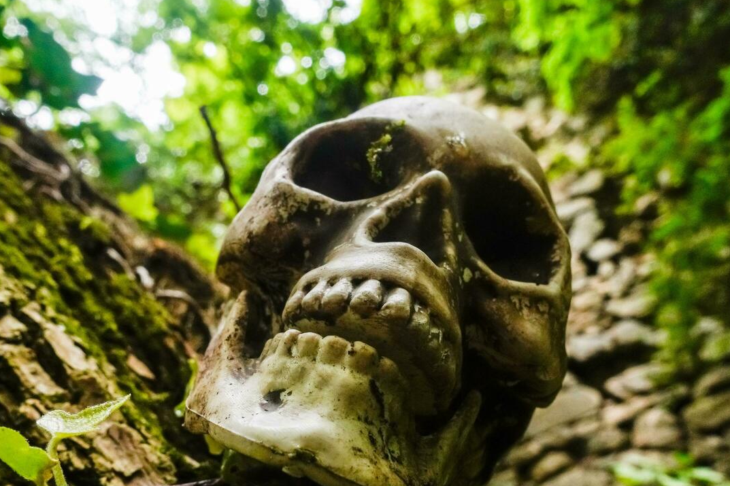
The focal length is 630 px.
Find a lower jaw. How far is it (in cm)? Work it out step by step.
Position in the image: (326, 425)
Endpoints: (201, 375), (448, 475)
Size in the image = √((448 − 201)² + (475 − 375)²) = 266 px
True size ≈ 11.0 cm
Distance from the camera = focal length × true size ÷ size in the image = 630 × 11.0 ÷ 266 = 26.1 cm
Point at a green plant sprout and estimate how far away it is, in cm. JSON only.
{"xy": [50, 457], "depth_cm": 22.8}
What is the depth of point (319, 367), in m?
0.270
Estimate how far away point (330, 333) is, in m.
0.280
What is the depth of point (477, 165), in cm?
35.3
